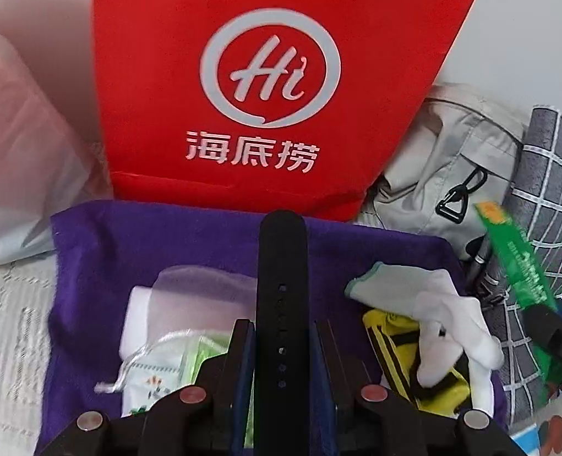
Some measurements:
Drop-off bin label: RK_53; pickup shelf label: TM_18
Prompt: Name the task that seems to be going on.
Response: sorting or picking up small items

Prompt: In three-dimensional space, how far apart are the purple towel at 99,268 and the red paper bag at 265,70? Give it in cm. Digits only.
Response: 17.4

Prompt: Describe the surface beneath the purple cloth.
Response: a white, textured fabric surface

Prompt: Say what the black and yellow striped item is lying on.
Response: the purple cloth

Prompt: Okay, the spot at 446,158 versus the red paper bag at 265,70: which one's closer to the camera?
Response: red paper bag

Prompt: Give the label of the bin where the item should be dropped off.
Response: RK_53

